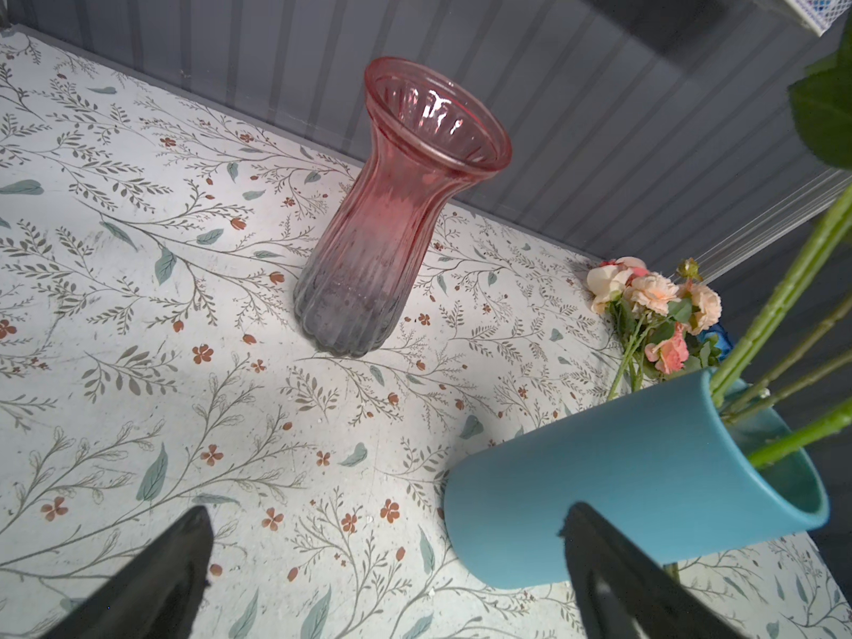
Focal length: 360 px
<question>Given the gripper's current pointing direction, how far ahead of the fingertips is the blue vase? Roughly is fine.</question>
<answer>Still 6 cm.</answer>
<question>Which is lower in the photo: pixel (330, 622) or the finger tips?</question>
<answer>In the photo, pixel (330, 622) appears lower than the finger tips.</answer>
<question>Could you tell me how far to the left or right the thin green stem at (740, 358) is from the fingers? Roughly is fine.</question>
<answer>My estimate is 16 cm right.</answer>
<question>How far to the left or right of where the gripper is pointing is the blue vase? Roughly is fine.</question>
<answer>Something like 13 cm right.</answer>
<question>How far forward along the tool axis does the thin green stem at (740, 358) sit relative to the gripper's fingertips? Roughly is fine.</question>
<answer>8 cm forward.</answer>
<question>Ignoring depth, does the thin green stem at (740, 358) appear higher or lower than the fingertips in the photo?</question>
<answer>In the photo, the thin green stem at (740, 358) appears higher than the fingertips.</answer>
